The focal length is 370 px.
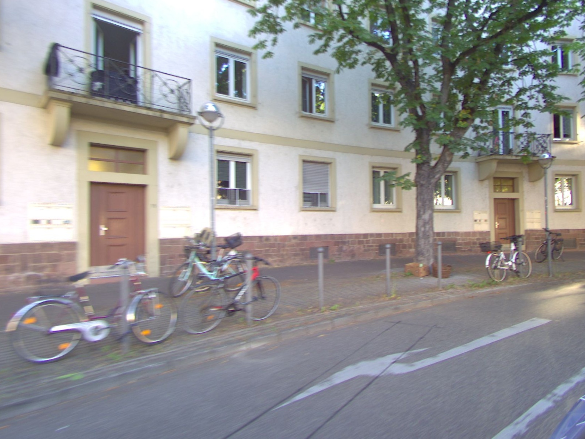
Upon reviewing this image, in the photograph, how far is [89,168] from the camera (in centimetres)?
866

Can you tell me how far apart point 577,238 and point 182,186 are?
674 inches

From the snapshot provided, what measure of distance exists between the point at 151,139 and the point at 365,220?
25.1ft

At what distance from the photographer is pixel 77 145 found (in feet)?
27.7

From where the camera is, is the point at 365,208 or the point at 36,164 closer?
the point at 36,164

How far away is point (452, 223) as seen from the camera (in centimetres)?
1490

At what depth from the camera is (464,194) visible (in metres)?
15.4

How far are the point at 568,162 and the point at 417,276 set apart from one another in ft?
39.6

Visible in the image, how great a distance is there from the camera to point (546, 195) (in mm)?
16143

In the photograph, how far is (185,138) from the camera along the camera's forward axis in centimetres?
932

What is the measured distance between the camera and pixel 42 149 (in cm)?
800

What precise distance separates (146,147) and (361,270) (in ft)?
21.7

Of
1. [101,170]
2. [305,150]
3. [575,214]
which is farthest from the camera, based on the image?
[575,214]

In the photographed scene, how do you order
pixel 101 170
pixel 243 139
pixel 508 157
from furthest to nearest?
pixel 508 157
pixel 243 139
pixel 101 170

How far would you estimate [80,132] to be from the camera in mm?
8472

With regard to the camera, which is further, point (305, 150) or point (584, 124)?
point (584, 124)

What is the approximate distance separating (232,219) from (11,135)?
5.41m

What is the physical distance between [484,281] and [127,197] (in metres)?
8.96

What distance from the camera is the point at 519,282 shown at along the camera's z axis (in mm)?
8703

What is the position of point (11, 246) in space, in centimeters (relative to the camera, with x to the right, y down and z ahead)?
(-572, 52, 756)

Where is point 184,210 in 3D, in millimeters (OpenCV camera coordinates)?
(-2903, -222, 9982)

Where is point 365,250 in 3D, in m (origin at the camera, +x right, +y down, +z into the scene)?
(2.64, 1.09, 13.24)

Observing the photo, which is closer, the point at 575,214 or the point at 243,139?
the point at 243,139
